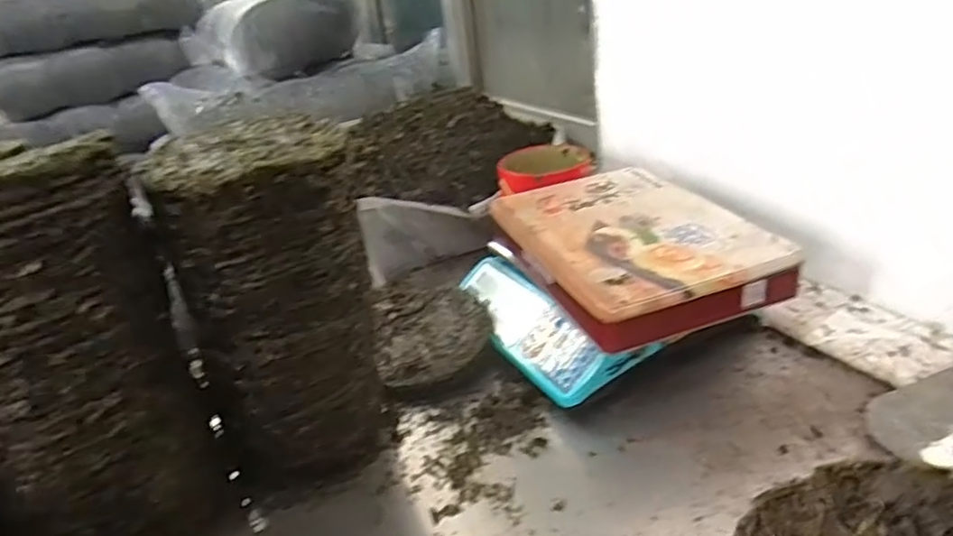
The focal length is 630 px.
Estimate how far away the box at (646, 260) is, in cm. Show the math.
Edges: (491, 205), (797, 291)
Physical size: about 44.3 cm
Apparent size = sqrt((797 - 491)^2 + (291 - 205)^2) = 318 px
Distance = focal length * physical size / apparent size = 630 * 44.3 / 318 = 87.8 cm
